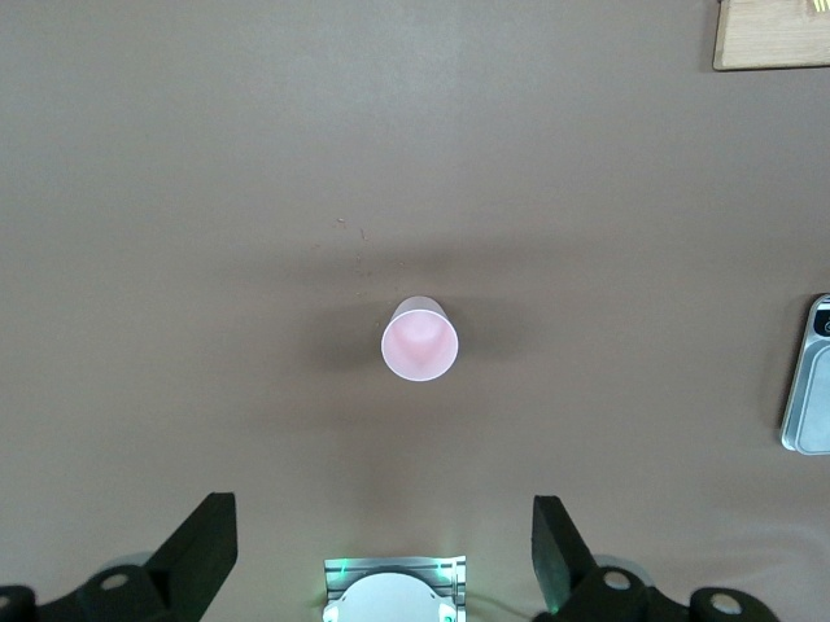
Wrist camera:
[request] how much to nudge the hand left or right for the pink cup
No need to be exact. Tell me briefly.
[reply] My estimate is 10 mm to the right.
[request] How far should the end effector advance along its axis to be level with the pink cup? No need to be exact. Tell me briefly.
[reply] Around 383 mm to go.
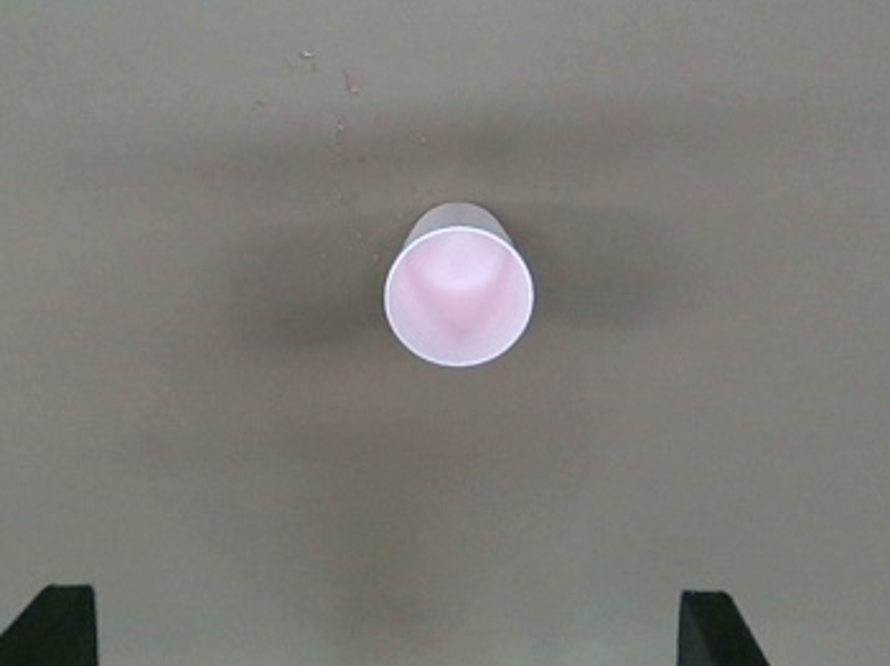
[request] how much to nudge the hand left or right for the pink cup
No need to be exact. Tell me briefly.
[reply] My estimate is 13 mm to the right.
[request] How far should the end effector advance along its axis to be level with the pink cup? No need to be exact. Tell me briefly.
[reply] Around 394 mm to go.
